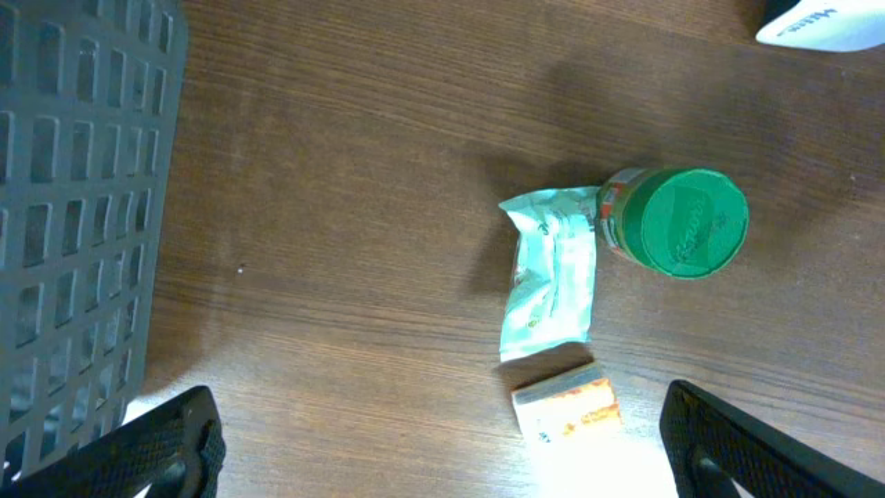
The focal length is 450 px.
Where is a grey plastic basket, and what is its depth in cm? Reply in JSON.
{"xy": [90, 50], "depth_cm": 21.5}
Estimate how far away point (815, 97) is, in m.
0.339
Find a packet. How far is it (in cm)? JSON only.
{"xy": [551, 213], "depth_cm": 29.8}
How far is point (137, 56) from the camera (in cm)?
25.5
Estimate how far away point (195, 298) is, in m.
0.344
